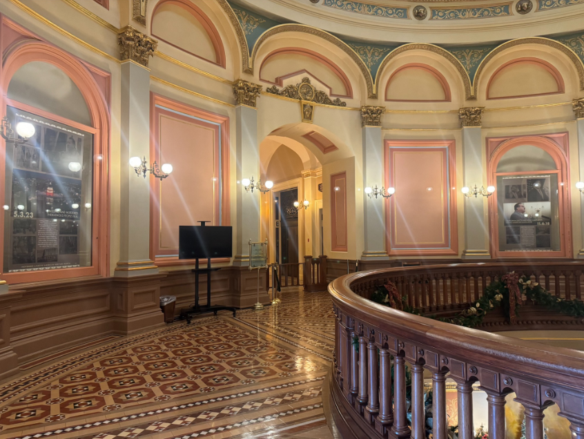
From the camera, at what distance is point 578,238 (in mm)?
9734

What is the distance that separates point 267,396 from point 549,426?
344 centimetres

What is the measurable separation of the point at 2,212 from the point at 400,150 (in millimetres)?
8947

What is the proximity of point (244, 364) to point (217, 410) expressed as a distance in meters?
1.23

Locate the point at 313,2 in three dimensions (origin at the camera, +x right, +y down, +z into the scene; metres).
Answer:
(0.51, -5.12, 9.23)

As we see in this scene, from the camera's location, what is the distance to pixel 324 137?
10406 mm

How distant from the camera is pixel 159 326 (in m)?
6.29

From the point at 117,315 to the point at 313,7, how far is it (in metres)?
7.87

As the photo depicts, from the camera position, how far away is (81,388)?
3.78 metres

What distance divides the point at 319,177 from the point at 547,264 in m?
8.14

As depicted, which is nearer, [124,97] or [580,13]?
[124,97]

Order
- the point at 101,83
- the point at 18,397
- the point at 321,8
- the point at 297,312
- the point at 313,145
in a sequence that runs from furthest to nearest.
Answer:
the point at 313,145, the point at 321,8, the point at 297,312, the point at 101,83, the point at 18,397

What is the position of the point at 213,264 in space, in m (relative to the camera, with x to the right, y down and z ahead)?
(-1.58, 0.91, 7.89)

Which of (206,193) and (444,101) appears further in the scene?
(444,101)

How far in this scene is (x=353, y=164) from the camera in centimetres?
1045

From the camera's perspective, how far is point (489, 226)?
10.4 metres

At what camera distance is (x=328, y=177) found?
1155cm

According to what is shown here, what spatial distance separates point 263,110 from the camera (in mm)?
8930

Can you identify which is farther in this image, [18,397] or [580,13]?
[580,13]

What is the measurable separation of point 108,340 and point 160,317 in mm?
940

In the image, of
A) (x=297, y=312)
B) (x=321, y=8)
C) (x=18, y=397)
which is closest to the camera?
(x=18, y=397)

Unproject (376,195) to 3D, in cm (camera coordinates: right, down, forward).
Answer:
(223, -63, 1030)

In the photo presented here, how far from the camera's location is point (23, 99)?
4812mm
